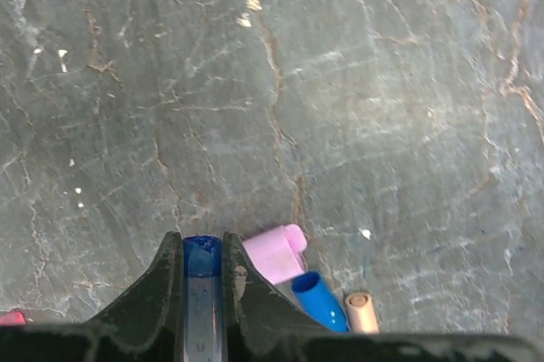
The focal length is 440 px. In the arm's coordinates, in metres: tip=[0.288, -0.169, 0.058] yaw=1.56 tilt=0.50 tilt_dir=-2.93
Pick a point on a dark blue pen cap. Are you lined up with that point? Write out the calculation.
Dark blue pen cap: at (196, 259)
Spot straight below the gripper: (219, 186)
Error right in the image ≈ 0.002 m
Error up in the image ≈ 0.011 m (measured in the arm's xy plane; from this camera angle, the point appears below the landing spot)
Image right, in the arm's axes = (cos(yaw), sin(yaw)) = (cos(1.56), sin(1.56)) = (0.011, 1.000)
Image up, in the arm's axes = (-sin(yaw), cos(yaw)) = (-1.000, 0.011)
Move = error right * image right + error up * image up = 0.002 * (0.011, 1.000) + 0.011 * (-1.000, 0.011) = (-0.011, 0.002) m
Target = tip + move = (0.288, -0.169) + (-0.011, 0.002) = (0.277, -0.167) m
Distance to move = sqrt((-0.011)^2 + 0.002^2) = 0.011 m
Lined up (within 0.02 m)? 0.011 < 0.02, so yes
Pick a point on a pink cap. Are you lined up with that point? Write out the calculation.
Pink cap: at (274, 248)
Spot straight below the gripper: (219, 186)
Error right in the image ≈ 0.025 m
Error up in the image ≈ -0.022 m
Image right, in the arm's axes = (cos(yaw), sin(yaw)) = (cos(1.56), sin(1.56)) = (0.011, 1.000)
Image up, in the arm's axes = (-sin(yaw), cos(yaw)) = (-1.000, 0.011)
Move = error right * image right + error up * image up = 0.025 * (0.011, 1.000) + (-0.022) * (-1.000, 0.011) = (0.022, 0.025) m
Target = tip + move = (0.288, -0.169) + (0.022, 0.025) = (0.310, -0.144) m
Distance to move = sqrt(0.022^2 + 0.025^2) = 0.033 m
Lined up (within 0.02 m)? 0.033 >= 0.02, so no
